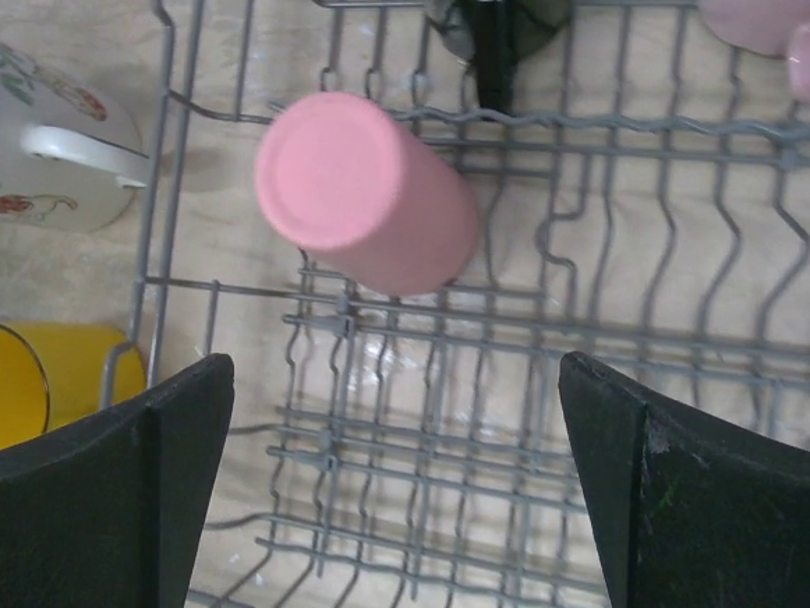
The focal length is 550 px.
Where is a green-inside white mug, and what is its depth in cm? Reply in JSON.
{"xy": [42, 149], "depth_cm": 28.7}
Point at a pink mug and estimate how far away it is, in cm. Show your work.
Location: (352, 187)
Edge pixels: (316, 258), (415, 137)
Span in pixels = sqrt((415 - 316)**2 + (258 - 137)**2) = 156 px
Physical span ~ 6.0 cm
Depth = focal length * physical span / span in pixels = 550 * 6.0 / 156 = 21.2 cm
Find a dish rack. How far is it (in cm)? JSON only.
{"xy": [674, 181], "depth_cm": 30.1}
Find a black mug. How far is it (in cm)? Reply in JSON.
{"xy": [494, 14], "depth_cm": 24.8}
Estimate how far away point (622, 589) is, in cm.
11.0
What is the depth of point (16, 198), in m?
0.309
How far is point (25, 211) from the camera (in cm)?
32.6
